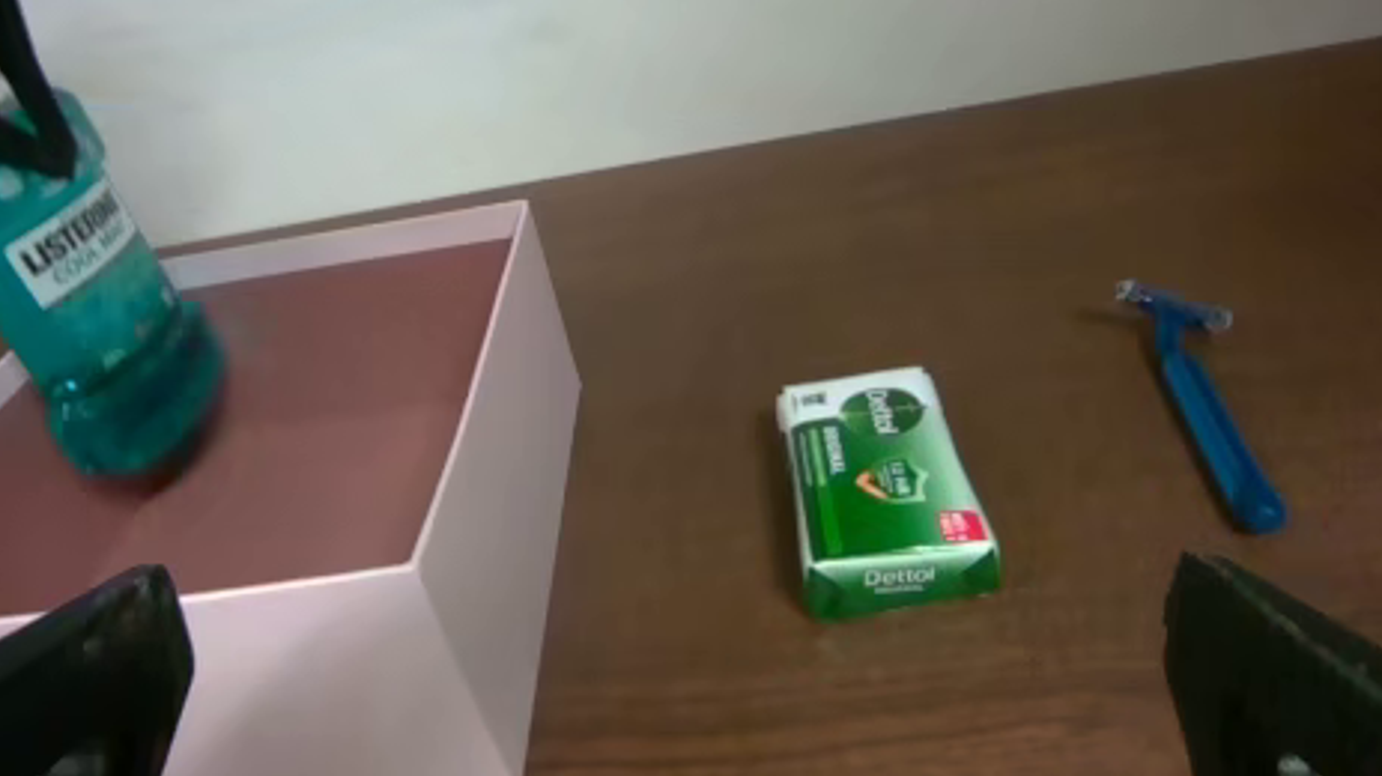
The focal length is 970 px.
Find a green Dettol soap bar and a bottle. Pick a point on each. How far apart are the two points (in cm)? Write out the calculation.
Green Dettol soap bar: pixel (893, 529), depth ~ 28.8 cm
Bottle: pixel (40, 240), depth ~ 32.1 cm
Offset across the image ~ 29.0 cm
Depth offset = 32.1 - 28.8 = 3.3 cm
Distance = sqrt(offset across the image**2 + depth offset**2) = sqrt(29.0**2 + 3.3**2) = 29.2 cm
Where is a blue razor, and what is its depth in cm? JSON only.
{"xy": [1252, 502], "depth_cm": 29.3}
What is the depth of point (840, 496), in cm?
30.2
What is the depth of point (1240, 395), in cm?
34.6
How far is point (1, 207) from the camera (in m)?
0.314
